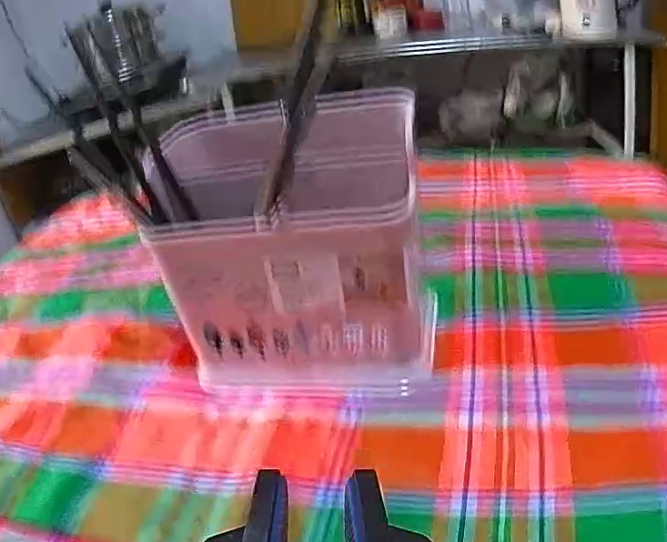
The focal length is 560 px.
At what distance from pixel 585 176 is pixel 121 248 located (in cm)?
46.8

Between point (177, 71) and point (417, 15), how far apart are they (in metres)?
0.692

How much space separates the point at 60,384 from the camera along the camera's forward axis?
363mm

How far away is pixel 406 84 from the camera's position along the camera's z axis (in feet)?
5.241

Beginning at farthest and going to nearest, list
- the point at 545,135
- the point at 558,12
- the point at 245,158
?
the point at 545,135, the point at 558,12, the point at 245,158

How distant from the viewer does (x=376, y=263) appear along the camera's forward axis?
0.273 metres

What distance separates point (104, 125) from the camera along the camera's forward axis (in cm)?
131.2

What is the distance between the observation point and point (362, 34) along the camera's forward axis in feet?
5.116

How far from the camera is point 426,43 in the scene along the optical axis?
4.194ft

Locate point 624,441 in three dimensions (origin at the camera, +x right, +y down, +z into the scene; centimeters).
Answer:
(14.6, 8.0, 24.2)

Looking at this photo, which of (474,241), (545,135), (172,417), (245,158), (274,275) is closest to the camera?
(274,275)

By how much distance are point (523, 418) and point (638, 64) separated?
4.361 feet

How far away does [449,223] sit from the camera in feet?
1.479

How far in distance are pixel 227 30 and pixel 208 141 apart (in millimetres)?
1496

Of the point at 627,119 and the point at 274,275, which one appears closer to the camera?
the point at 274,275

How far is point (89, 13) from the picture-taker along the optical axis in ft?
5.288

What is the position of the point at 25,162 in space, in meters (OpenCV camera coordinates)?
(-0.921, -0.357, 1.500)

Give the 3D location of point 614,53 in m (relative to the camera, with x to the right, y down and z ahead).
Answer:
(0.781, -0.632, 1.346)

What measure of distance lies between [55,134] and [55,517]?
4.515ft

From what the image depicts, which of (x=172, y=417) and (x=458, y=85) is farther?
(x=458, y=85)

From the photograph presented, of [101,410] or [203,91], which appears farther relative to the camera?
[203,91]

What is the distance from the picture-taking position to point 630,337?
30.1 centimetres

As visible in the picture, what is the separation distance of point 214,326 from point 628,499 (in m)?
0.239
